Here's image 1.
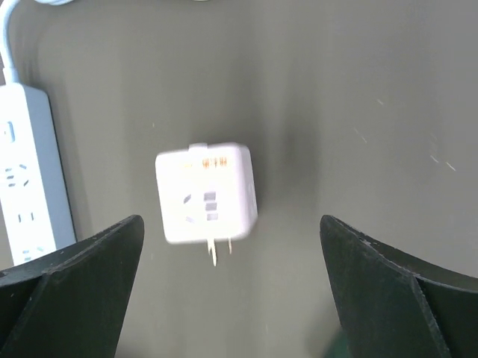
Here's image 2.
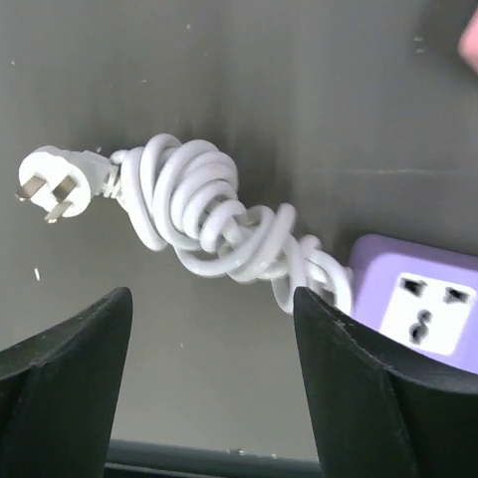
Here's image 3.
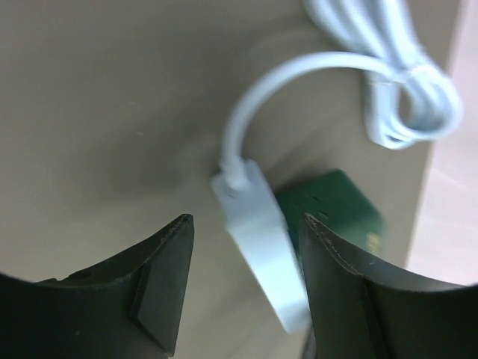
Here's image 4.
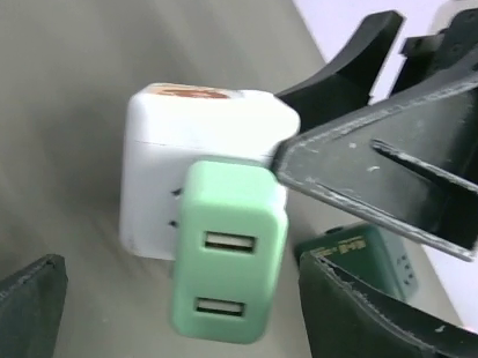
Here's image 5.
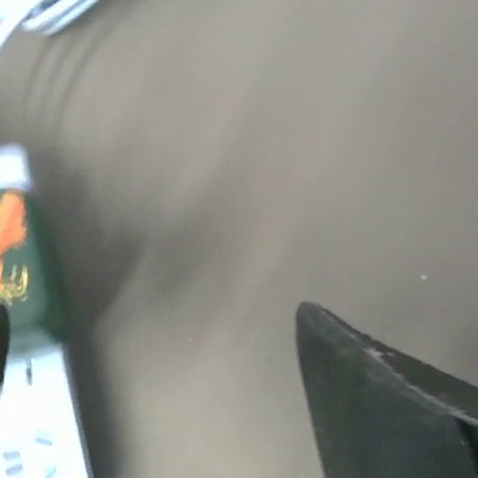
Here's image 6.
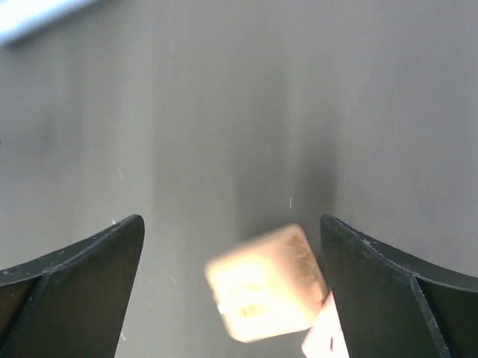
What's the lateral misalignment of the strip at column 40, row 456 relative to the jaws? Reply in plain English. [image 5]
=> Taken left-right from the claw, the strip at column 40, row 456 is located 0.048 meters left.
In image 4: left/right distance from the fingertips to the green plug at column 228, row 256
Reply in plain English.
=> Centering the tool tip on the green plug at column 228, row 256 calls for a sideways translation of 0.013 meters right.
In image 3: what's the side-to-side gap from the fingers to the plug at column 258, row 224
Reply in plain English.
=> The side-to-side move that centers the gripper on the plug at column 258, row 224 is 0.007 meters right.
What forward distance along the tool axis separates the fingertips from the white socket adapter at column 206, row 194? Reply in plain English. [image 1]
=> Measured along the approach axis, the fingertips are short of the white socket adapter at column 206, row 194 by 0.029 meters.
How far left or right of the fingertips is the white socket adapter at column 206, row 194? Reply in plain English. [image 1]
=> Measured left/right from the fingertips, the white socket adapter at column 206, row 194 sits 0.016 meters left.
